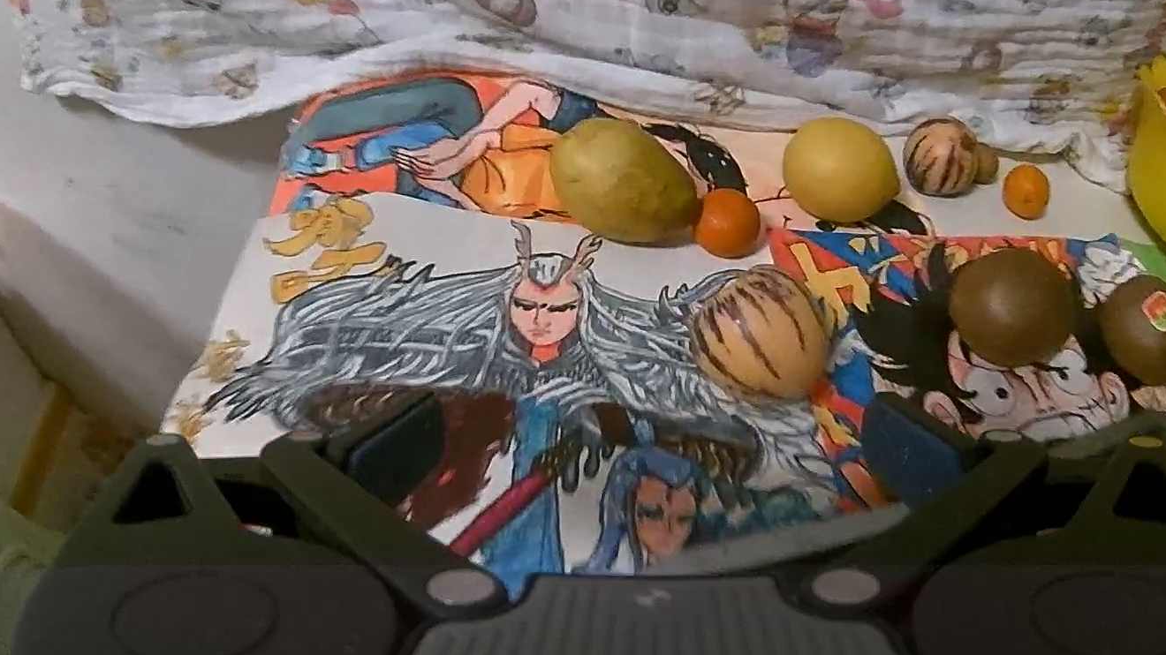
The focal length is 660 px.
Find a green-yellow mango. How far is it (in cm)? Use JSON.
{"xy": [624, 180], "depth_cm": 29.1}
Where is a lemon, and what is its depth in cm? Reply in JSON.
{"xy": [840, 169], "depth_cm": 32.7}
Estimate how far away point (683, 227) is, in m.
0.311
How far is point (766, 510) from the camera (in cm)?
21.6
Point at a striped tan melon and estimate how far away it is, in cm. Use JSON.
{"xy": [759, 333], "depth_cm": 23.1}
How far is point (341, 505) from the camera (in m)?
0.073
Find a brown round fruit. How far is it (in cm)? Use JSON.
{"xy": [1012, 306], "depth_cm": 26.6}
